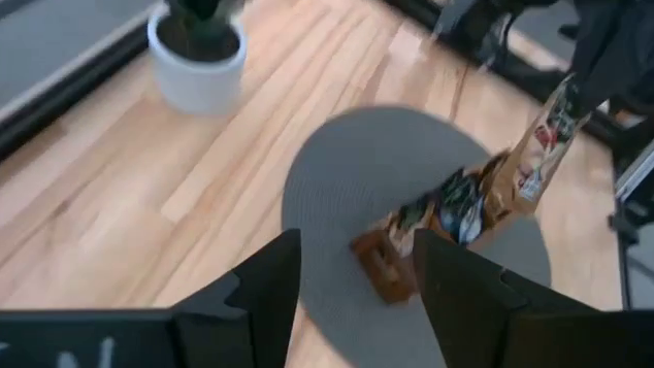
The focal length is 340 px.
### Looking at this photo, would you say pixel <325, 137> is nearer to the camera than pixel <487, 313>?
No.

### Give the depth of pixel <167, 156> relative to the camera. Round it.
35 centimeters.

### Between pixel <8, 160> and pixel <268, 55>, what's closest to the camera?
Pixel <8, 160>.

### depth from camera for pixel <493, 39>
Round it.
59 centimeters.

